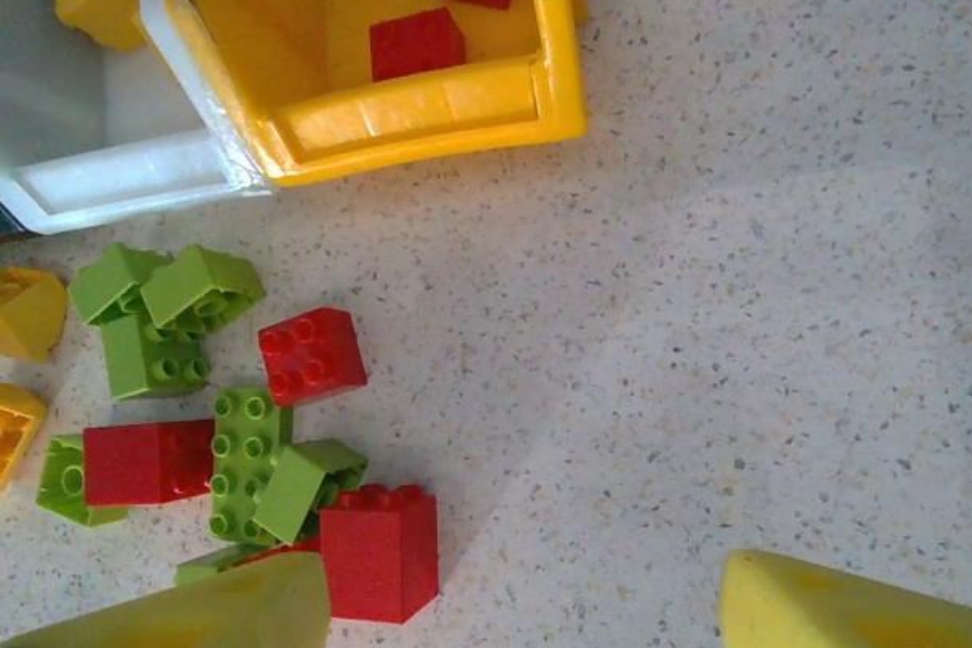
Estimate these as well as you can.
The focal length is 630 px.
Input: Name the object, the adjoining white bin at (69,177) or the red lego at (380,540), that is farther from the gripper's fingertips.
Output: the adjoining white bin
Input: Down or up in the picture: which way must the red lego at (380,540) go to end up at the yellow container at (275,32)?
Output: up
Input: Is the yellow container at (275,32) farther right than the robot hand?
Output: nope
